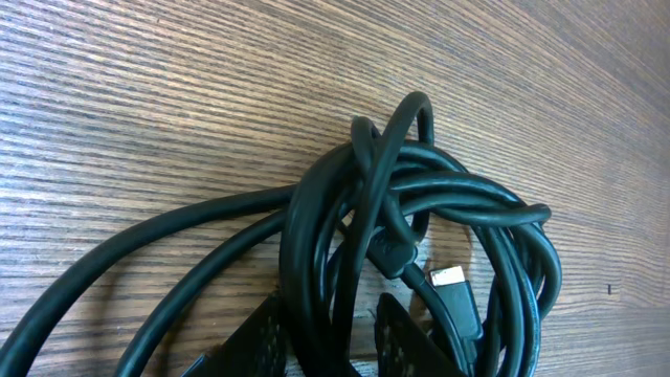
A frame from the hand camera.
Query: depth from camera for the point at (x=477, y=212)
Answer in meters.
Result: 0.110 m.
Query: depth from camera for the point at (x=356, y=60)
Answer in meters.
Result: 0.119 m.
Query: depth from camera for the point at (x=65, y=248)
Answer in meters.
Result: 0.078 m.
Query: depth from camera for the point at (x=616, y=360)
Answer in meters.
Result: 0.221 m.
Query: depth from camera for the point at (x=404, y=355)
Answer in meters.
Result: 0.062 m.
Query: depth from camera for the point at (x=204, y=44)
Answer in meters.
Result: 0.094 m.
